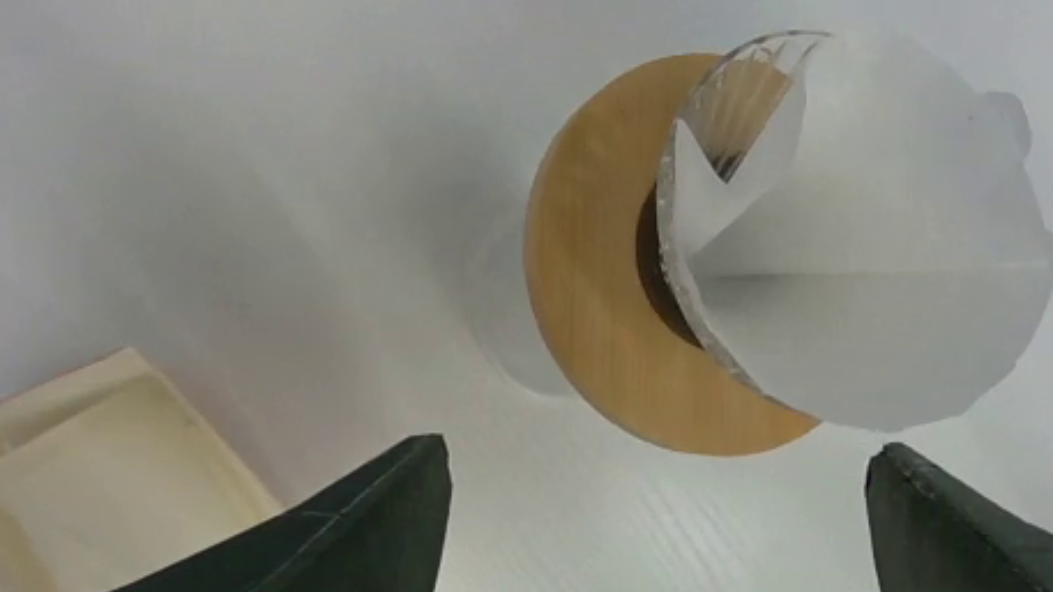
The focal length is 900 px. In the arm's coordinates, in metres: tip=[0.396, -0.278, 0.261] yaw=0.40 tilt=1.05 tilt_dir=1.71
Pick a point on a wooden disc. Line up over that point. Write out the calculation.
Wooden disc: at (648, 378)
Spot straight below the gripper: (418, 466)
Error right in the image: about 0.040 m
Error up in the image: about 0.024 m
Image right, in the arm's axes = (cos(yaw), sin(yaw)) = (cos(0.40), sin(0.40)) = (0.921, 0.389)
Image up, in the arm's axes = (-sin(yaw), cos(yaw)) = (-0.389, 0.921)
Move = error right * image right + error up * image up = 0.040 * (0.921, 0.389) + 0.024 * (-0.389, 0.921) = (0.028, 0.038) m
Target = tip + move = (0.396, -0.278) + (0.028, 0.038) = (0.424, -0.240) m
Length of the move = sqrt(0.028^2 + 0.038^2) = 0.047 m
Lined up already (within 0.02 m)? 0.047 >= 0.02, so no
